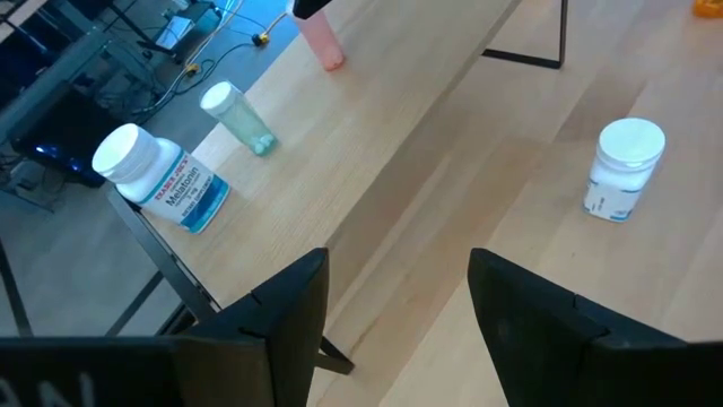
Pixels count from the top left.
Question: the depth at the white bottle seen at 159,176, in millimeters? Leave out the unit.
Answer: 251

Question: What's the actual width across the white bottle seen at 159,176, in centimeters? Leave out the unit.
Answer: 4.8

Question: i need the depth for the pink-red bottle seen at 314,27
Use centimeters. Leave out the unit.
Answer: 29.5

